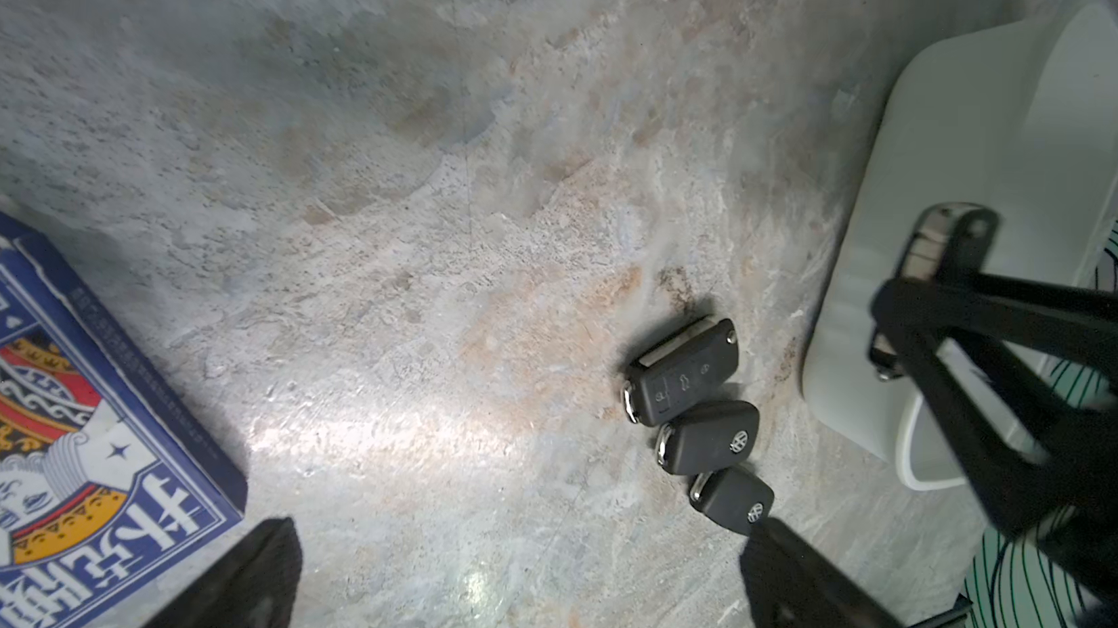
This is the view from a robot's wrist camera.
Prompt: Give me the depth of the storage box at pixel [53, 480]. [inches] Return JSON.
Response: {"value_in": 4.4}

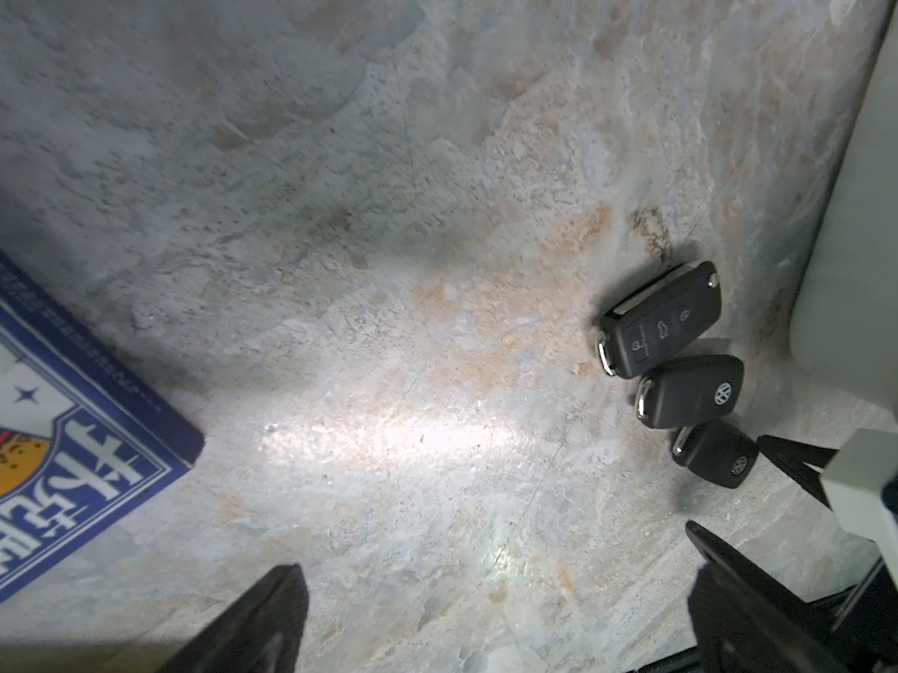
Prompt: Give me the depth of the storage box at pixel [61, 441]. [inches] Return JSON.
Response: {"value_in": 3.9}

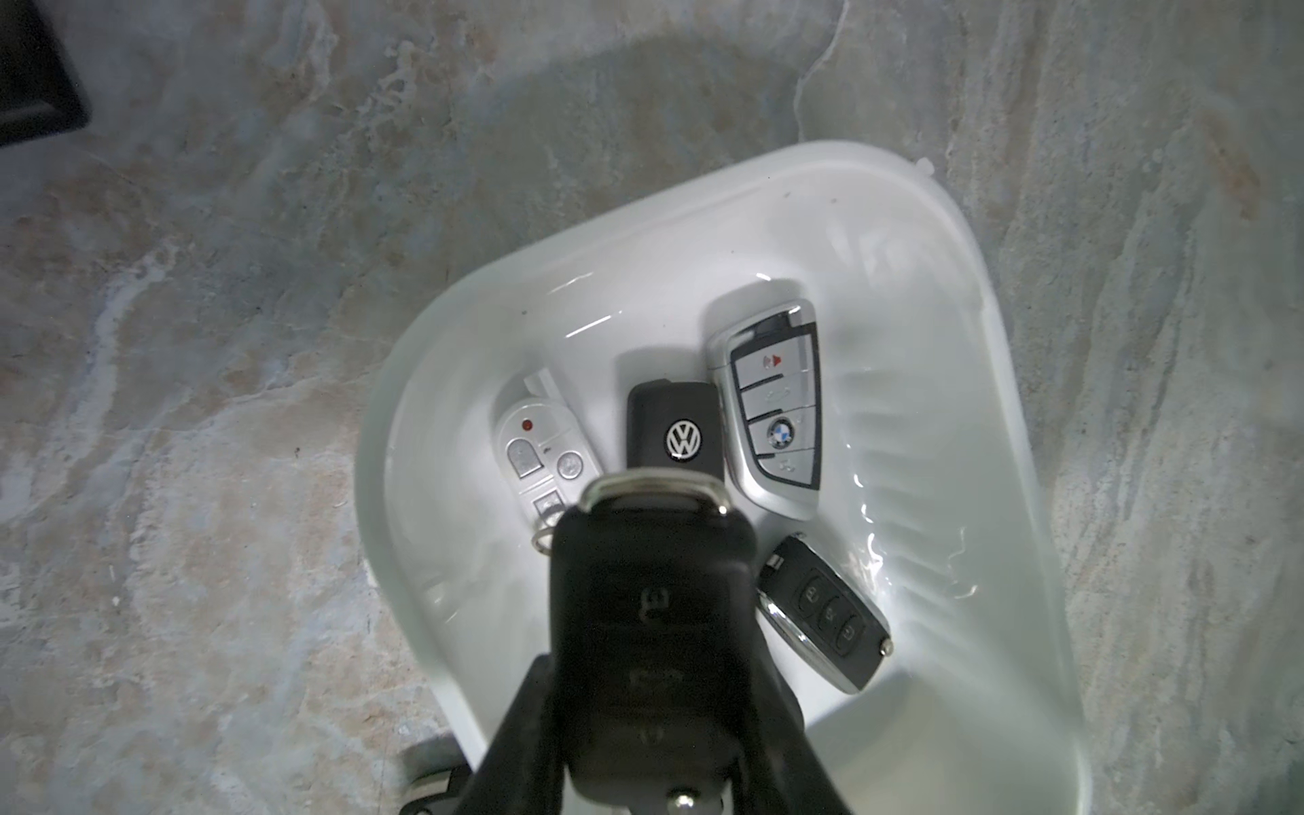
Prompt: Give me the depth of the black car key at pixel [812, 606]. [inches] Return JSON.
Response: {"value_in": 6.7}

